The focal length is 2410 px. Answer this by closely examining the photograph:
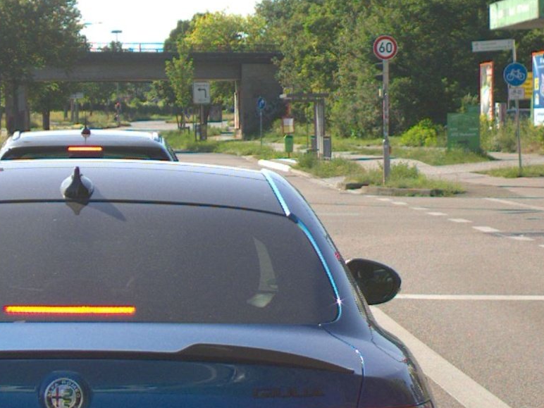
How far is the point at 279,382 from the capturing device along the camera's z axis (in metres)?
5.19

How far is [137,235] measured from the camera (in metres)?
5.55

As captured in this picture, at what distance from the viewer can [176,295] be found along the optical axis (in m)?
5.47

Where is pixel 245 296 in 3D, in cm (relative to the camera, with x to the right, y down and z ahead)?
(-6, 21, 558)

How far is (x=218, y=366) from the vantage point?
522 cm

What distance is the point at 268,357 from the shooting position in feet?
17.4

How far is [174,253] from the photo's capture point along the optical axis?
5597 millimetres

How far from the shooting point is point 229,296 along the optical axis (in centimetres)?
551

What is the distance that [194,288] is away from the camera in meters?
5.53

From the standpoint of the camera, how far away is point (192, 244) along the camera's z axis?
550 cm

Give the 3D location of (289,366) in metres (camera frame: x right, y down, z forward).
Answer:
(0.04, 0.35, 5.25)

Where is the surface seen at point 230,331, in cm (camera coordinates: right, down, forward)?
(-9, 29, 545)
